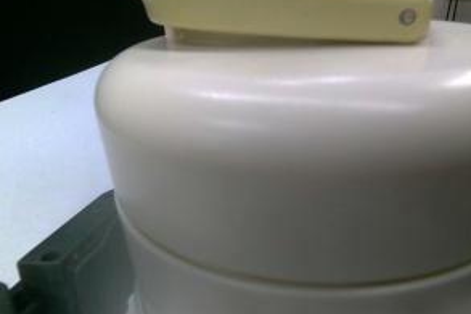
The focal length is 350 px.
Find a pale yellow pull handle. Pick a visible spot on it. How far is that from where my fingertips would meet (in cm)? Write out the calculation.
Where the fingertips would meet: at (303, 195), depth ~ 11.2 cm
Pale yellow pull handle: at (325, 10), depth ~ 5.3 cm
Forward = object depth - fingertip depth = 5.3 - 11.2 = -5.9 cm
Right of the fingertips ~ -0.1 cm
Down from the fingertips ~ -3.2 cm
Straight-line distance = sqrt(forward**2 + right**2 + down**2) = sqrt((-5.9)**2 + (-0.1)**2 + (-3.2)**2) = 6.7 cm
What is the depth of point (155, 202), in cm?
5.6
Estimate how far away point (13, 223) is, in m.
0.202
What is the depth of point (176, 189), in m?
0.052
